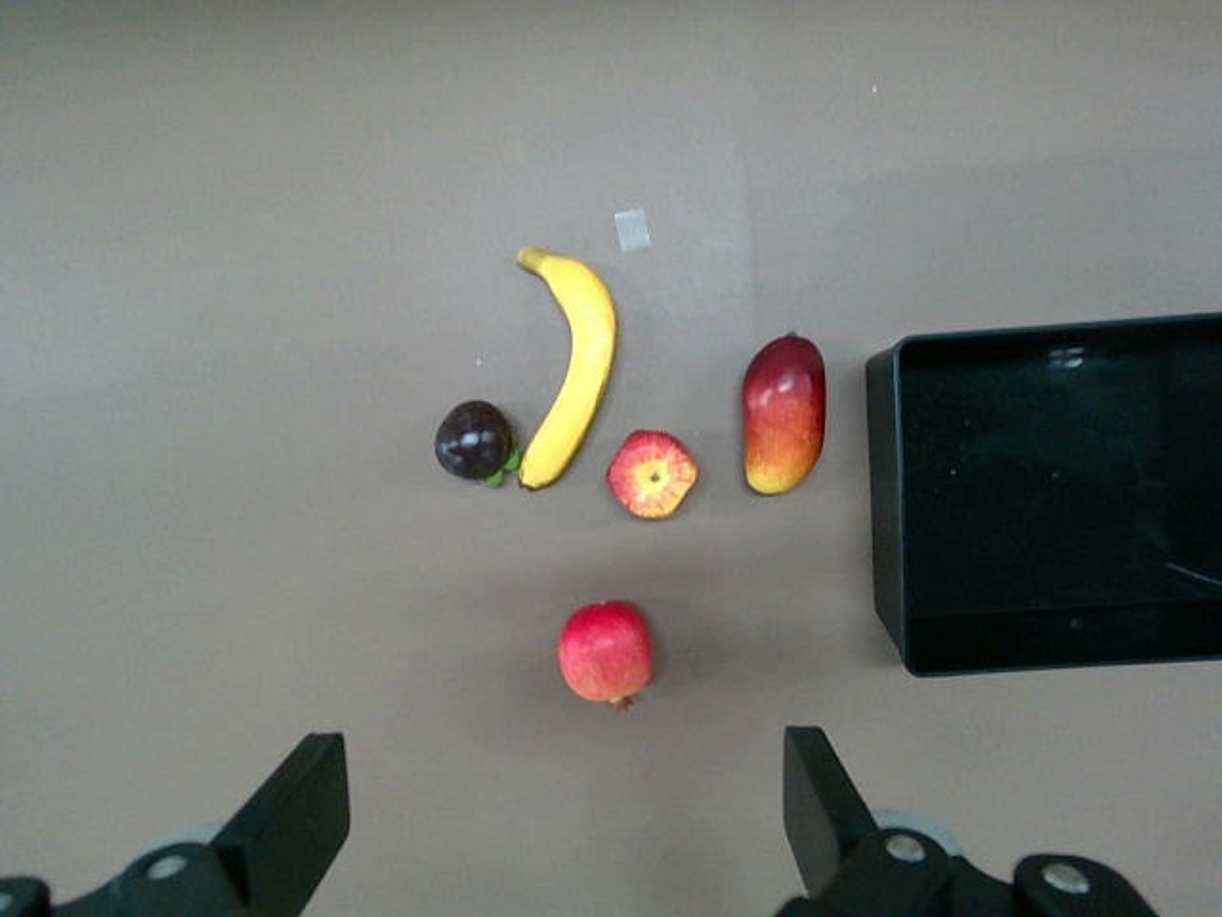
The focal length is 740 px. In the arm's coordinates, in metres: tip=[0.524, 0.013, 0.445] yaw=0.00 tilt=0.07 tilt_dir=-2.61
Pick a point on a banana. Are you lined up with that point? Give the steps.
Banana: at (583, 297)
Spot straight below the gripper: (633, 486)
Offset right in the picture ≈ -0.038 m
Offset up in the picture ≈ 0.142 m
Picture right, in the arm's axes = (cos(yaw), sin(yaw)) = (cos(0.00), sin(0.00)) = (1.000, 0.000)
Picture up, in the arm's axes = (-sin(yaw), cos(yaw)) = (0.000, 1.000)
Move = offset right * picture right + offset up * picture up = -0.038 * (1.000, 0.000) + 0.142 * (0.000, 1.000) = (-0.038, 0.142) m
Goal = tip + move = (0.524, 0.013) + (-0.038, 0.142) = (0.486, 0.155) m
Length of the move = sqrt((-0.038)^2 + 0.142^2) = 0.147 m
Lined up (within 0.02 m)? 0.147 >= 0.02, so no
